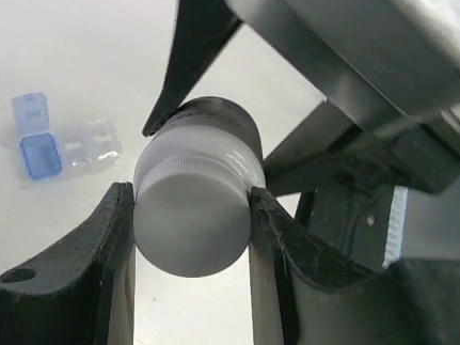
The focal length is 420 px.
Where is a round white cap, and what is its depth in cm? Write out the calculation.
Location: (192, 209)
Opposite edges: (192, 157), (192, 277)
Size in the image = 277 - 157 = 120 px
Real size ≈ 4.0 cm
Depth = focal length × real size / size in the image = 420 × 4.0 / 120 = 14.0 cm
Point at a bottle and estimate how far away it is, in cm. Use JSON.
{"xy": [199, 168], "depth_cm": 12.9}
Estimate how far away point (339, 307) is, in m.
0.051
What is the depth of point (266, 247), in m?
0.099
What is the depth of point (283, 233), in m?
0.098
